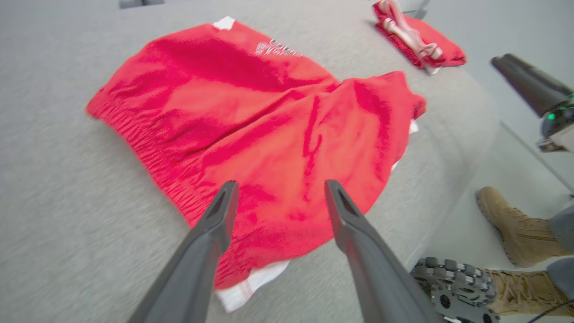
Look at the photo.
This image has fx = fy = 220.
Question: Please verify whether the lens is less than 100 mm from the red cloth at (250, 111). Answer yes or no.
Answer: no

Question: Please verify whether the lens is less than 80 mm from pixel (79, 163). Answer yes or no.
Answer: no

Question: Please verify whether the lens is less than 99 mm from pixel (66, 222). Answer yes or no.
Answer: no

